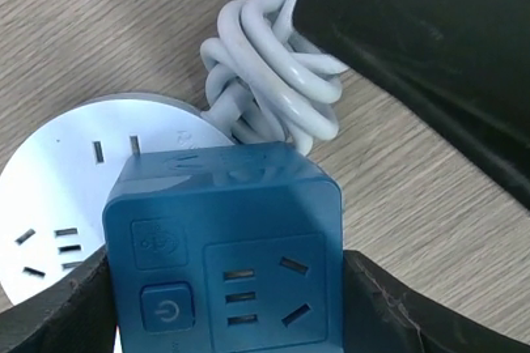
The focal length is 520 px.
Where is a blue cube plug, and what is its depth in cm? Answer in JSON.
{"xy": [233, 213], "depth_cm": 12.5}
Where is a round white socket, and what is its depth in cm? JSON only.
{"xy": [56, 187], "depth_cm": 17.7}
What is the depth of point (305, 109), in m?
0.16
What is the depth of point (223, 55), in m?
0.16
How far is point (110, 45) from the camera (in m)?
0.20
